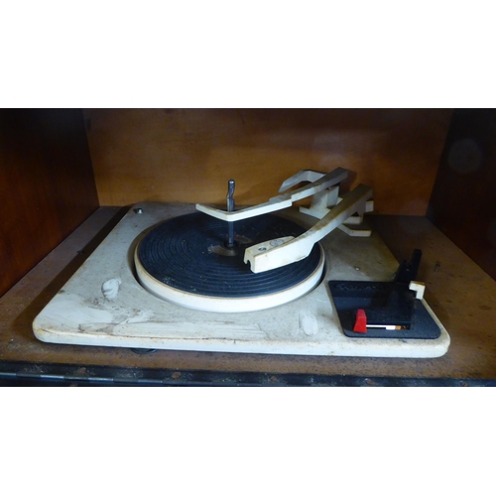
How far is the white plastic arm support seen at (284, 197) from me, looking through this camera?
Answer: 54.4 centimetres
Measure longest side of the turntable platter.
Answer: 19.0 centimetres
How far does the turntable extend at its longest?
Answer: 34.6 centimetres
Can you tell me whether the white plastic base or the metal rod is the bigger object?
Answer: the white plastic base
